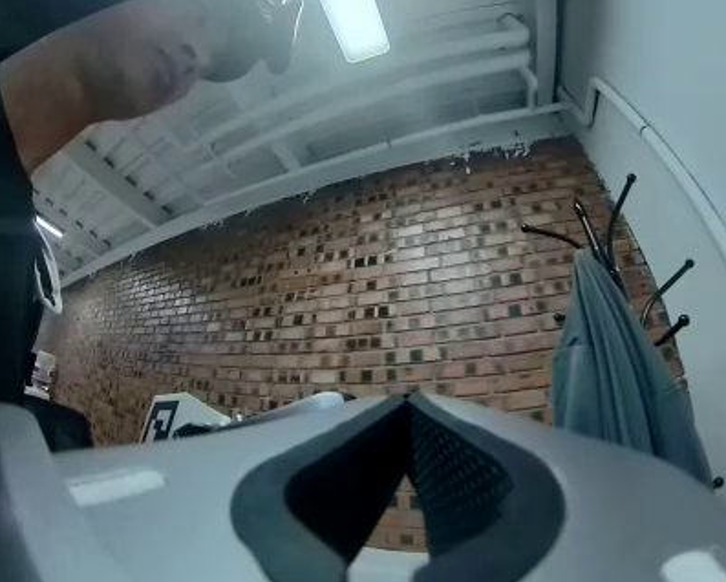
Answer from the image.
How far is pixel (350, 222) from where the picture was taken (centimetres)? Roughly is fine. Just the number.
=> 136
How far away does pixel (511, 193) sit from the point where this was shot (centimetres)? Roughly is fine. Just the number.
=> 105
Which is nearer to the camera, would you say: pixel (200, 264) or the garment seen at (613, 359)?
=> garment seen at (613, 359)
